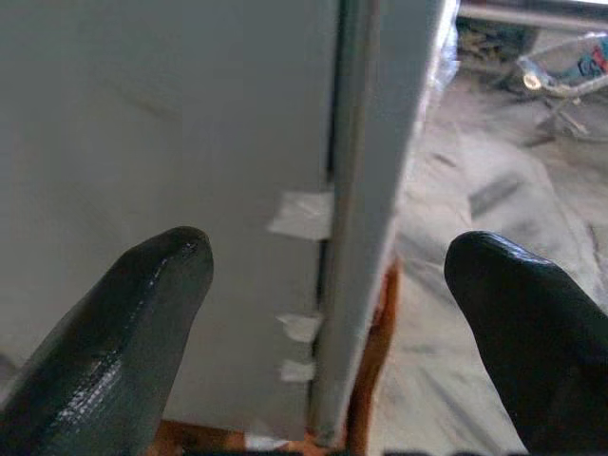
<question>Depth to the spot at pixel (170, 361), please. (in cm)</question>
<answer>Close to 7.7 cm.</answer>
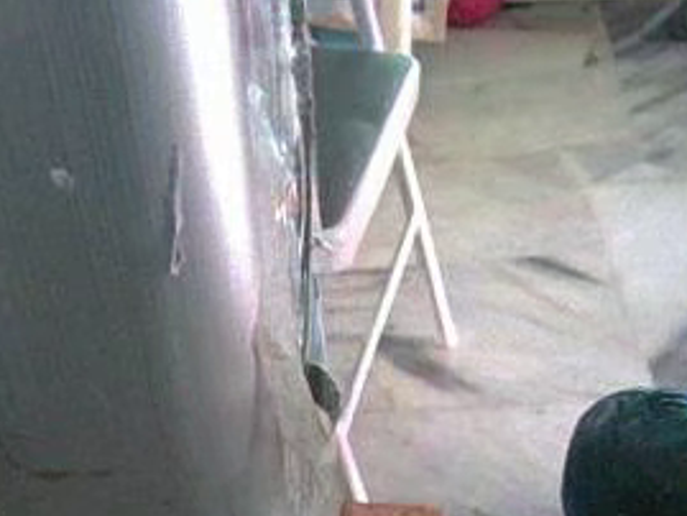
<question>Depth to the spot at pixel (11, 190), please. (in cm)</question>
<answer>Close to 7.6 cm.</answer>
